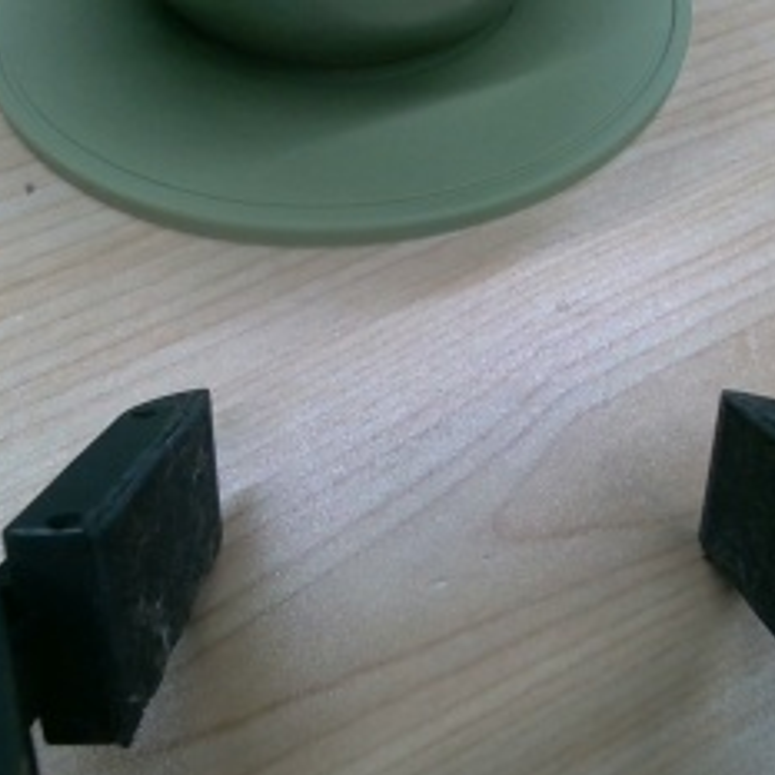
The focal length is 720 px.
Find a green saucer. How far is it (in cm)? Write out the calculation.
Pixel: (241, 144)
Endpoints: (11, 121), (646, 121)
Size in pixels = 646 - 11 = 635 px
Physical size ~ 12.7 cm
Distance = focal length * physical size / size in pixels = 720 * 12.7 / 635 = 14.4 cm
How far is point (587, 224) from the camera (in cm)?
13.4
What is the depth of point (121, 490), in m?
0.067
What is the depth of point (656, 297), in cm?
12.6
